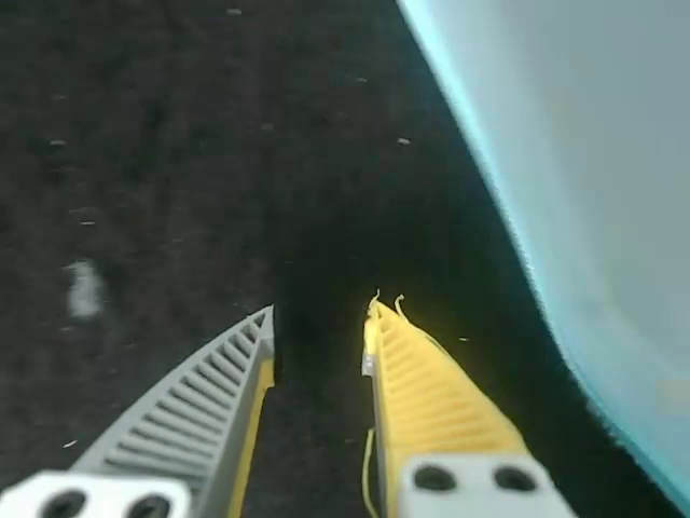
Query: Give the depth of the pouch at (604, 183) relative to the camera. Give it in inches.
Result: 5.2 in
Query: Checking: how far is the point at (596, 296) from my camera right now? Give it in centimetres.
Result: 13.6 cm
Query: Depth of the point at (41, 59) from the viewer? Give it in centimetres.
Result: 12.2 cm
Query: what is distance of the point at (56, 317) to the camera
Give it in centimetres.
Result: 13.1 cm
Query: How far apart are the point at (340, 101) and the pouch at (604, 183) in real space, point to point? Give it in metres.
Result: 0.073 m
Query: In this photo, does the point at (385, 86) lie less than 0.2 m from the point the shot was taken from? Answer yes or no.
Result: Yes
